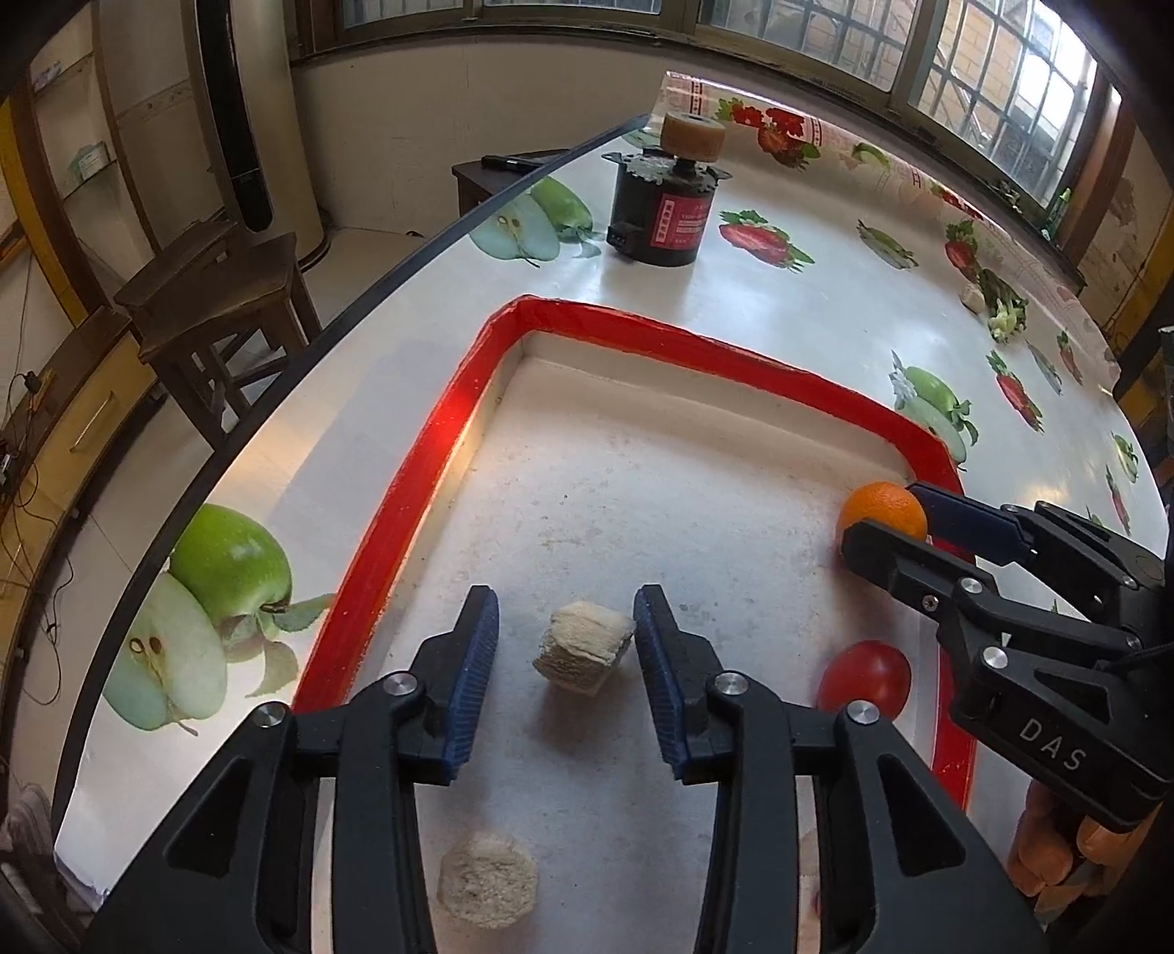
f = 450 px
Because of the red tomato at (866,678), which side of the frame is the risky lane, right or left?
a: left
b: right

b

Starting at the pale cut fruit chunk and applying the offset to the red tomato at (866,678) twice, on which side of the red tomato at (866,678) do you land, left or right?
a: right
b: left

a

